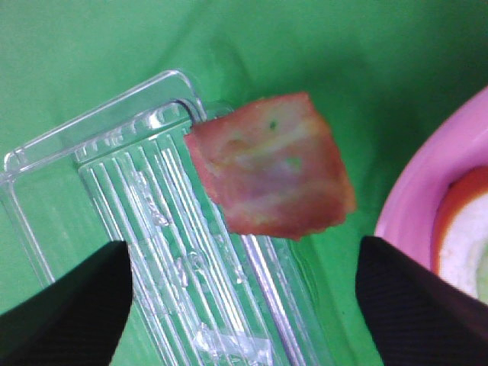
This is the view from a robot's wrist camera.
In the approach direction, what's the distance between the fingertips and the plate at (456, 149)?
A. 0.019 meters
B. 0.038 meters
B
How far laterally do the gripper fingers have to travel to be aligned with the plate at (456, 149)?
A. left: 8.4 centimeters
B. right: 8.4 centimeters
B
